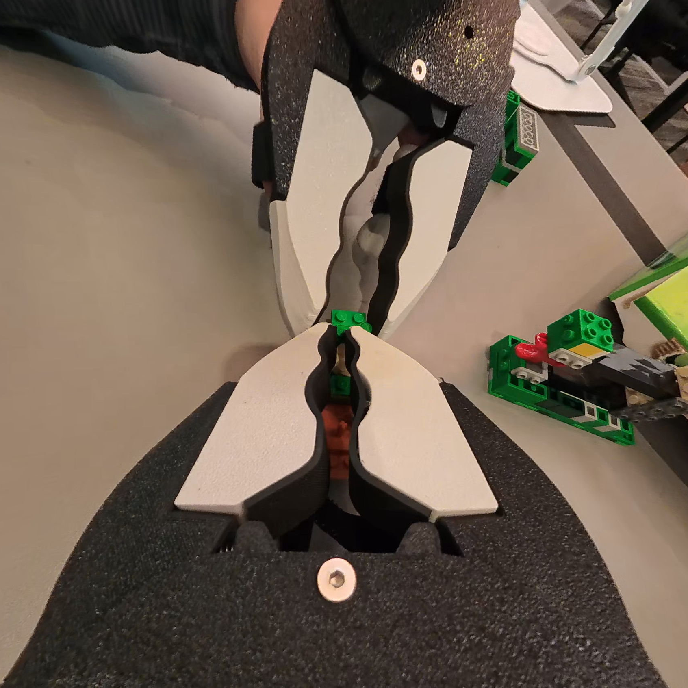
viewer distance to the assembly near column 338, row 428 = 0.144 meters
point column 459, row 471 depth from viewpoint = 0.070 meters
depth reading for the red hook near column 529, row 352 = 0.166 meters
